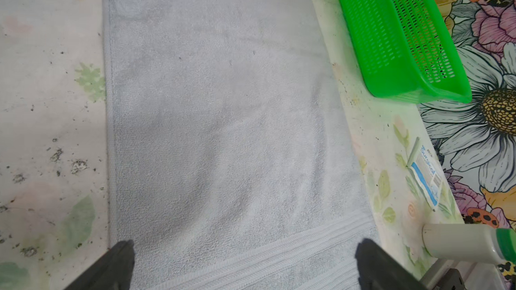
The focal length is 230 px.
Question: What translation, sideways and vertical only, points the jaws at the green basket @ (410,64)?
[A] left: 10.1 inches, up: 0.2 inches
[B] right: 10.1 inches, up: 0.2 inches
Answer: B

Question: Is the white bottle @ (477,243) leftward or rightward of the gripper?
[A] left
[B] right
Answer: B

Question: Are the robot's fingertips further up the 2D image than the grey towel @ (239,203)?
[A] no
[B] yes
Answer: A

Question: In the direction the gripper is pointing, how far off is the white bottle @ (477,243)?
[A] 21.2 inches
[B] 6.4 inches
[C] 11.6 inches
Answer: B

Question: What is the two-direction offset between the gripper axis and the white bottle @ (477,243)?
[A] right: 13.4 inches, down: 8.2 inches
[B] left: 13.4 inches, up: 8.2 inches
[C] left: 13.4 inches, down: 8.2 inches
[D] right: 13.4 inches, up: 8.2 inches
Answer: A

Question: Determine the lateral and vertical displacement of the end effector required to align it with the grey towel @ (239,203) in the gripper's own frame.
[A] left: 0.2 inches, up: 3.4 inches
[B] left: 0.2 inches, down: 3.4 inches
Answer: B

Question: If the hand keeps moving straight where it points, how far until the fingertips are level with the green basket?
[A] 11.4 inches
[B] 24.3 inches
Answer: A

